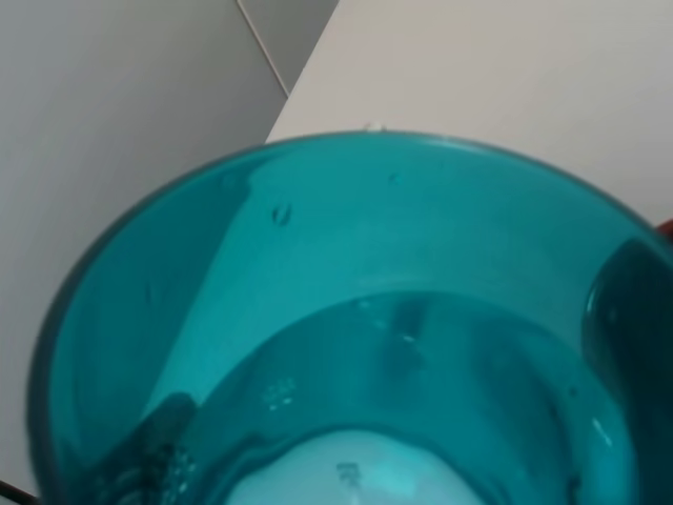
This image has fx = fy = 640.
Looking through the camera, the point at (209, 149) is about 22.0 inches away.
